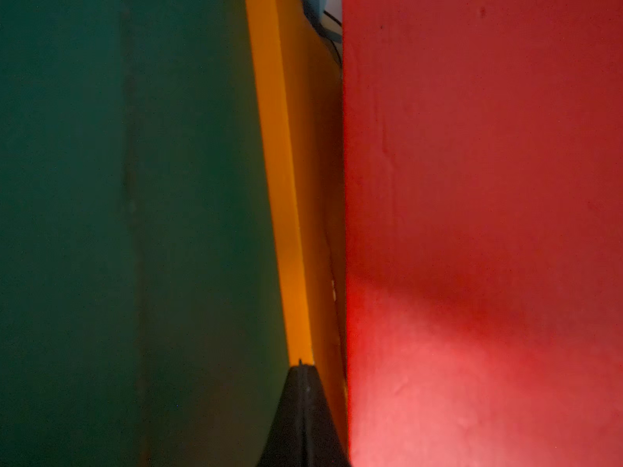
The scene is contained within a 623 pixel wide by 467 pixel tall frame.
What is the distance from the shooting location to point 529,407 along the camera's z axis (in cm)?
9.6

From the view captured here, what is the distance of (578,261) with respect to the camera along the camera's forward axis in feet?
0.299

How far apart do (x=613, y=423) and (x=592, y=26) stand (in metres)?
0.120

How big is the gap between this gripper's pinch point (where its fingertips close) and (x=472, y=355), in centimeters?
6.6

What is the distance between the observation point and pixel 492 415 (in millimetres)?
101

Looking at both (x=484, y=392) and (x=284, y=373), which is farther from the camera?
(x=284, y=373)

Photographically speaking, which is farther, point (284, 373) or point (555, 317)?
point (284, 373)

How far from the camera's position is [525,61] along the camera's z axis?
0.327 feet

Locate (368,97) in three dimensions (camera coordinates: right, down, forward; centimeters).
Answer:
(2.7, -6.2, 12.8)

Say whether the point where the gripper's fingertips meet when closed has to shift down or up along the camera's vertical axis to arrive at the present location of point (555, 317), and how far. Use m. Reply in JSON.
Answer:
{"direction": "up", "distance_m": 0.023}

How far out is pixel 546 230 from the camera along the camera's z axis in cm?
9.5

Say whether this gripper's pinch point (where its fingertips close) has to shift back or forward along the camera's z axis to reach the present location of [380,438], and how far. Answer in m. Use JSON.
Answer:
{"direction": "forward", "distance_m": 0.025}

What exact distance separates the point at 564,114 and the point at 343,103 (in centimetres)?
8.6

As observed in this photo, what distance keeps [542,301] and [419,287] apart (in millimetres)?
40

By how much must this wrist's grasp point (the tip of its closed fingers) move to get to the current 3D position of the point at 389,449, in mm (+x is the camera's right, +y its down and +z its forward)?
(38, 40, 23)

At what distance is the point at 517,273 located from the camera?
3.89 inches

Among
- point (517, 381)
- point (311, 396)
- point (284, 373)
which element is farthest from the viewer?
point (284, 373)

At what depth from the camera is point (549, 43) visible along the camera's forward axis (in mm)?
97

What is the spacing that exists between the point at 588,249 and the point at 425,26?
0.102 m

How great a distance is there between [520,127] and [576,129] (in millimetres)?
15

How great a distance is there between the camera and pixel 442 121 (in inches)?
4.41

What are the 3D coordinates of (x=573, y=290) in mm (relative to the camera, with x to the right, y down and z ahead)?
(87, 18, 92)

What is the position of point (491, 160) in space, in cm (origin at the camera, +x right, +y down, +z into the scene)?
(6.9, -2.6, 10.4)

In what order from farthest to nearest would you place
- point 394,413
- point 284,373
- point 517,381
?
point 284,373
point 394,413
point 517,381

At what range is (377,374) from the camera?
0.122m

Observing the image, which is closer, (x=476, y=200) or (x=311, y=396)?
(x=311, y=396)
